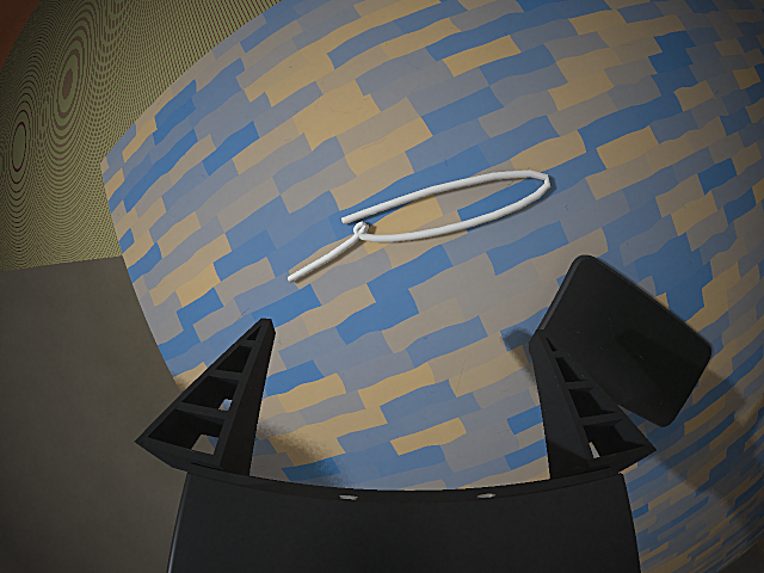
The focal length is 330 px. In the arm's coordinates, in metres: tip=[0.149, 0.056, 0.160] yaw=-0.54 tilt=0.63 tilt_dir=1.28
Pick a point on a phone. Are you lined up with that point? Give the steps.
Phone: at (626, 340)
Spot straight below the gripper: (419, 299)
Error right in the image ≈ 0.141 m
Error up in the image ≈ -0.016 m
Image right, in the arm's axes = (cos(yaw), sin(yaw)) = (cos(-0.54), sin(-0.54)) = (0.858, -0.514)
Image up, in the arm's axes = (-sin(yaw), cos(yaw)) = (0.514, 0.858)
Move = error right × image right + error up × image up = 0.141 × (0.858, -0.514) + (-0.016) × (0.514, 0.858) = (0.113, -0.086) m
Target = tip + move = (0.149, 0.056) + (0.113, -0.086) = (0.262, -0.030) m
Distance to move = √(0.113² + (-0.086)²) = 0.142 m
Lined up (within 0.02 m)? 0.142 ≥ 0.02, so no
